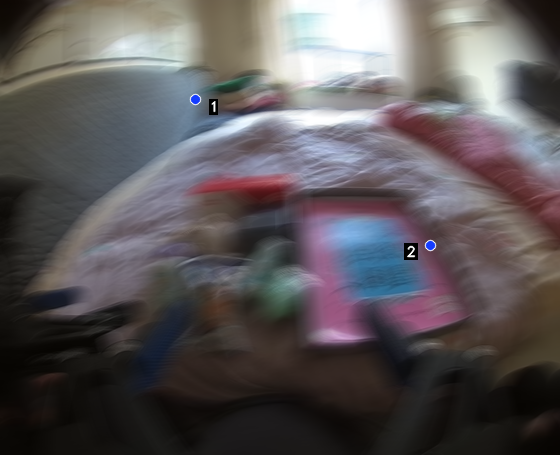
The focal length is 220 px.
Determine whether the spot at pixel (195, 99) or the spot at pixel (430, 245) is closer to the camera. the spot at pixel (430, 245)
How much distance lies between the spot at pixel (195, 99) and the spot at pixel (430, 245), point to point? 172.7 centimeters
